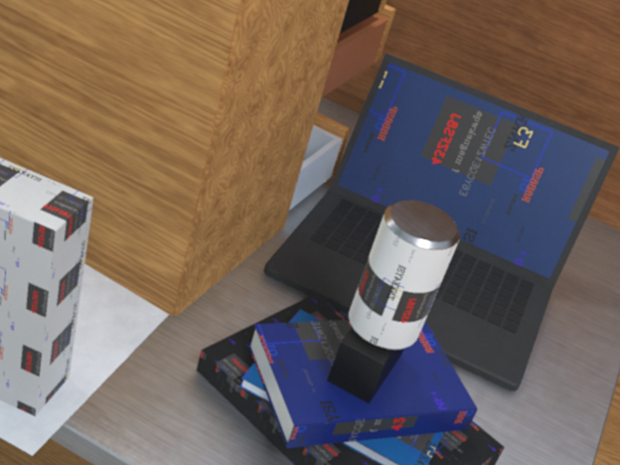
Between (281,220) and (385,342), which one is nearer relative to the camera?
(385,342)

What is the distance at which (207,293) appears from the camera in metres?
1.016

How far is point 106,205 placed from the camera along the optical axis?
950 millimetres

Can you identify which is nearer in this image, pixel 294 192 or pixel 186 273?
pixel 186 273

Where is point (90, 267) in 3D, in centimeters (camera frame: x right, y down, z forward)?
(-23.6, 3.8, 100.2)

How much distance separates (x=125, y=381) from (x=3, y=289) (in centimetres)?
17.7

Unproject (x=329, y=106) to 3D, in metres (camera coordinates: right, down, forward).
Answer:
(0.030, -0.193, 1.435)

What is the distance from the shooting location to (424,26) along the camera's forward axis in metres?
1.332

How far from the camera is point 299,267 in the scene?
107.3 centimetres

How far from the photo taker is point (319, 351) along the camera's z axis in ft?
2.891

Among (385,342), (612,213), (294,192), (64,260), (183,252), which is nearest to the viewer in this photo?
(64,260)

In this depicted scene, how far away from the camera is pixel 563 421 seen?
0.992 meters

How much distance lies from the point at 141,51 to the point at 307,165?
352 millimetres

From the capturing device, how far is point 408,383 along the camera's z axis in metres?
0.877

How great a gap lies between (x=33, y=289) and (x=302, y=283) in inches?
14.71

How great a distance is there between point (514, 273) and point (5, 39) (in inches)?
25.89

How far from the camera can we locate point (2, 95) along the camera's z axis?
95.7cm

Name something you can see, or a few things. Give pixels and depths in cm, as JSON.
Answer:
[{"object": "can", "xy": [402, 273], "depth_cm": 77.6}, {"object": "book", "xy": [339, 413], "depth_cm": 82.3}]
